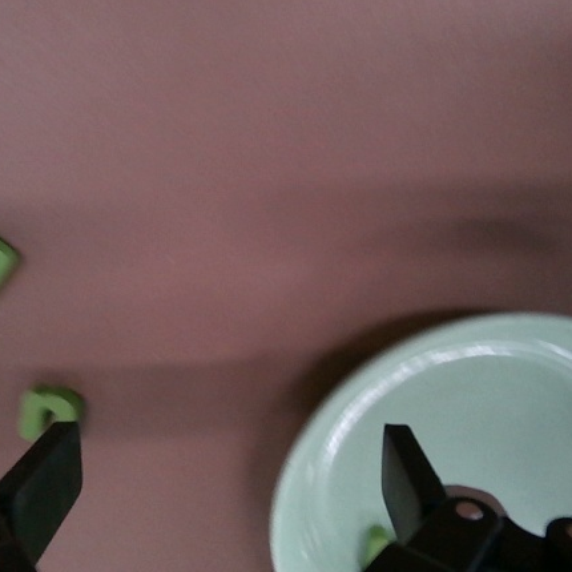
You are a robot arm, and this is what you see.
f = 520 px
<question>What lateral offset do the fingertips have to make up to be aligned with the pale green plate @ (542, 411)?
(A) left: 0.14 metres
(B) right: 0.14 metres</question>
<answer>(B)</answer>
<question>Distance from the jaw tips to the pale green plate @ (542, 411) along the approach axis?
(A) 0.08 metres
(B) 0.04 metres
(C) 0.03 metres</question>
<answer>(A)</answer>
